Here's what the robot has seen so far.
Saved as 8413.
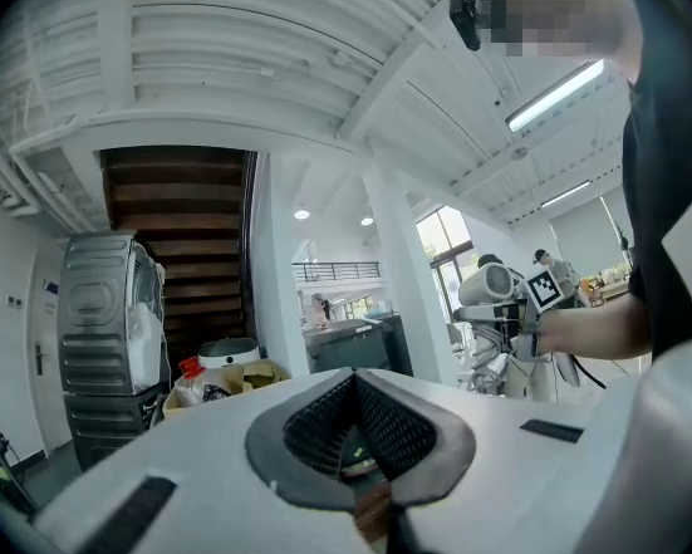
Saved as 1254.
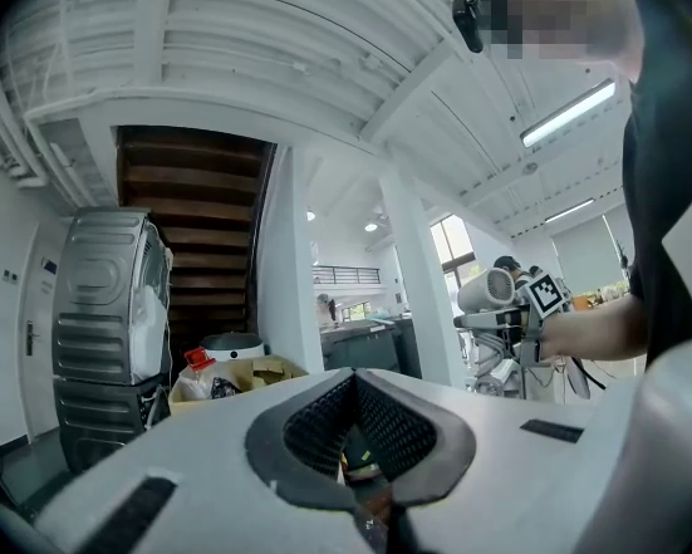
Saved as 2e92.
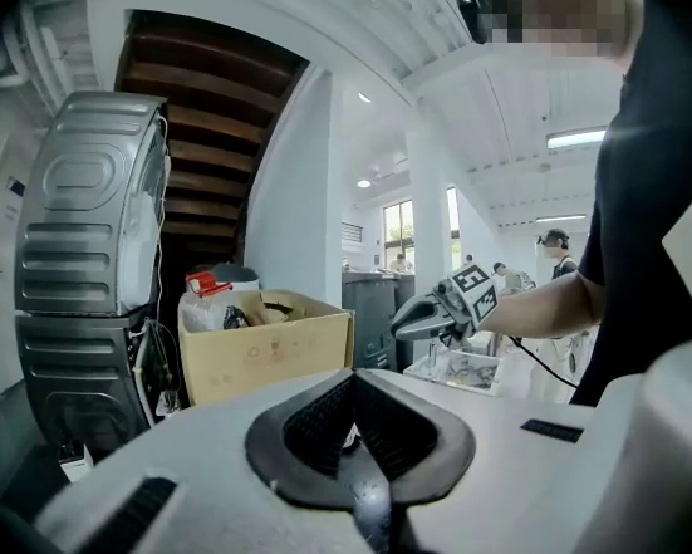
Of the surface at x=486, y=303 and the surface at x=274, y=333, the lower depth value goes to the surface at x=486, y=303.
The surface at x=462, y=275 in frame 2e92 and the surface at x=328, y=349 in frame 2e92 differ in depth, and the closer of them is the surface at x=462, y=275 in frame 2e92.
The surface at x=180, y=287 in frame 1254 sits 1.71 meters from the camera.
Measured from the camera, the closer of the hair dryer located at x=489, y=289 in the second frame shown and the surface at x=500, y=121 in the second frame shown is the hair dryer located at x=489, y=289 in the second frame shown.
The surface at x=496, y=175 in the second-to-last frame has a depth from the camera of 2.06 meters.
